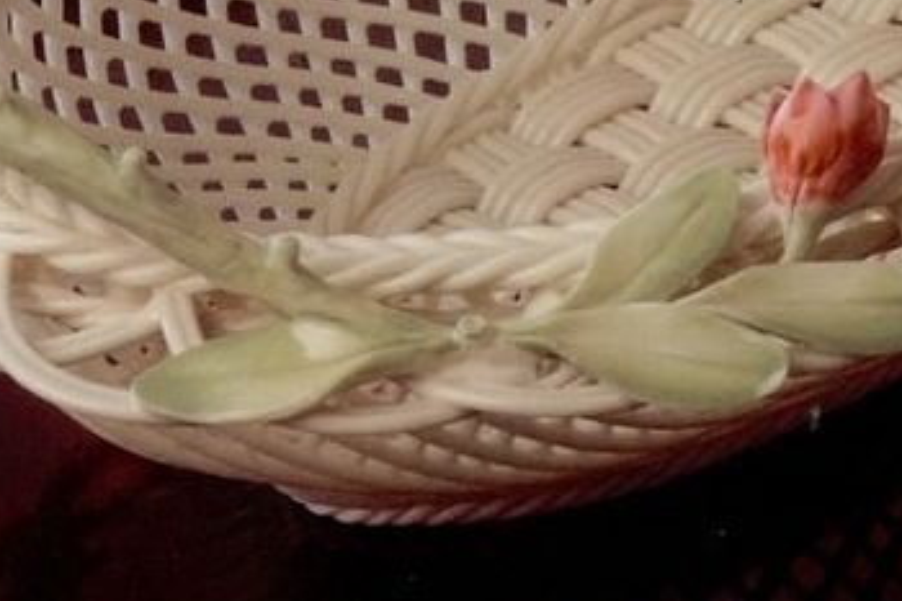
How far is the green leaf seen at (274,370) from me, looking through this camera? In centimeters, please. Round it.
Looks like 43 cm.

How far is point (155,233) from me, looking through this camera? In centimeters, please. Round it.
Looks like 44 cm.

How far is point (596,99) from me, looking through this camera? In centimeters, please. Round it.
Looks like 54 cm.

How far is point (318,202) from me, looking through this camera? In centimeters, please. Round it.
Looks like 52 cm.

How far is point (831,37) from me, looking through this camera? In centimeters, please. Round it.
Looks like 55 cm.

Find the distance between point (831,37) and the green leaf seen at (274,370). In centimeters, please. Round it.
About 13 cm apart.

